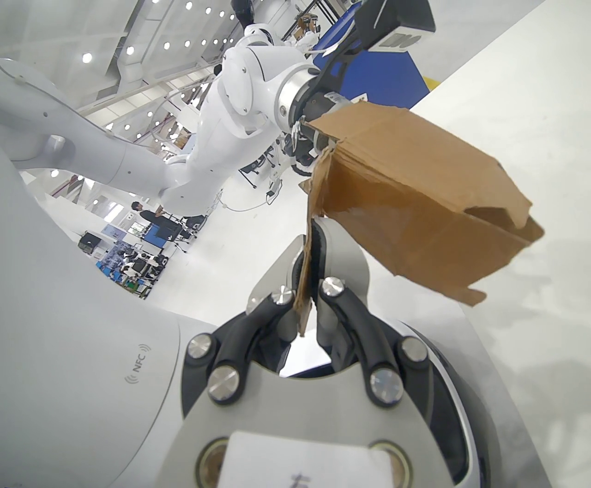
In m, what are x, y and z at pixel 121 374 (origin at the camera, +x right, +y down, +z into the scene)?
(-0.164, 0.136, 0.189)

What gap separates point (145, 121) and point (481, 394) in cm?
698.8

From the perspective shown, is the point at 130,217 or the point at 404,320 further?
the point at 130,217

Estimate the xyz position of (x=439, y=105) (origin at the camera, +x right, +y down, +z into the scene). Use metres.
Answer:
(0.319, -0.276, 0.488)

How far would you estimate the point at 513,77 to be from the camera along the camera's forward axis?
1.243 feet

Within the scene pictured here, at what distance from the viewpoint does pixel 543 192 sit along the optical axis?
0.258 m

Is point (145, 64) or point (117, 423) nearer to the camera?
point (117, 423)

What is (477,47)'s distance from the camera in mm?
1595

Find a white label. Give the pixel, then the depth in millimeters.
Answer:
(300,462), 42 millimeters

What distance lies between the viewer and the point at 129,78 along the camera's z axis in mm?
4609

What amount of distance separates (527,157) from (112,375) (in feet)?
1.822

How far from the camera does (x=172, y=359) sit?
23.1 cm

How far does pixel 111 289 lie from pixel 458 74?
770 millimetres

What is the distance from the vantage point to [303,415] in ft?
0.166

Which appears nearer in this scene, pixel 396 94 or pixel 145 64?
pixel 396 94

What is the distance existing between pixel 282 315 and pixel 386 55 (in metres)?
1.401

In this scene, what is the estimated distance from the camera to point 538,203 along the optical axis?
0.841ft

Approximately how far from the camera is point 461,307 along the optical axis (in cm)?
26.1

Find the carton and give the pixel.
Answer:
(416, 185)
